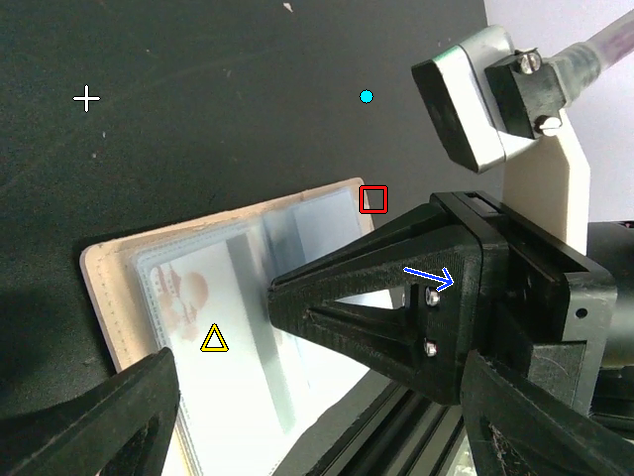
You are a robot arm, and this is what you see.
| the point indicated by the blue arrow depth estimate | 128 mm |
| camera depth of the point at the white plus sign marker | 119 mm |
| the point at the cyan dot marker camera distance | 262 mm |
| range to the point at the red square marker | 255 mm |
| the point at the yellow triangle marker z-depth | 140 mm |
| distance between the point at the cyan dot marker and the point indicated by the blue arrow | 174 mm |
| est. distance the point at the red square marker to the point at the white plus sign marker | 174 mm |
